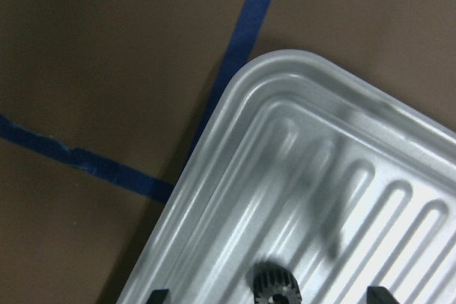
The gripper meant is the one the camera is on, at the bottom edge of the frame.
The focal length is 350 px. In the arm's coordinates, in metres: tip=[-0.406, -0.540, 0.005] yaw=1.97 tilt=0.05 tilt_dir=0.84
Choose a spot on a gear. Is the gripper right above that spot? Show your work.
Gear: at (277, 293)
Where the gripper would land: (266, 299)
Offset right in the image ≈ 0.004 m
Offset up in the image ≈ 0.005 m
Image right, in the arm's axes = (cos(yaw), sin(yaw)) = (cos(1.97), sin(1.97)) = (-0.389, 0.921)
Image up, in the arm's axes = (-sin(yaw), cos(yaw)) = (-0.921, -0.389)
Move = offset right × image right + offset up × image up = 0.004 × (-0.389, 0.921) + 0.005 × (-0.921, -0.389) = (-0.006, 0.002) m
Target = tip + move = (-0.406, -0.540) + (-0.006, 0.002) = (-0.412, -0.538) m
Length of the move = √((-0.006)² + 0.002²) = 0.006 m
Lined up (within 0.02 m)? 0.006 < 0.02, so yes
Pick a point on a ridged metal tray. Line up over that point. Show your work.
Ridged metal tray: at (315, 176)
Where the gripper would land: (266, 299)
Offset right in the image ≈ 0.023 m
Offset up in the image ≈ 0.057 m
Image right, in the arm's axes = (cos(yaw), sin(yaw)) = (cos(1.97), sin(1.97)) = (-0.389, 0.921)
Image up, in the arm's axes = (-sin(yaw), cos(yaw)) = (-0.921, -0.389)
Move = offset right × image right + offset up × image up = 0.023 × (-0.389, 0.921) + 0.057 × (-0.921, -0.389) = (-0.061, -0.001) m
Target = tip + move = (-0.406, -0.540) + (-0.061, -0.001) = (-0.467, -0.541) m
Length of the move = √((-0.061)² + (-0.001)²) = 0.061 m
Lined up before moving (within 0.02 m)? 0.061 ≥ 0.02, so no
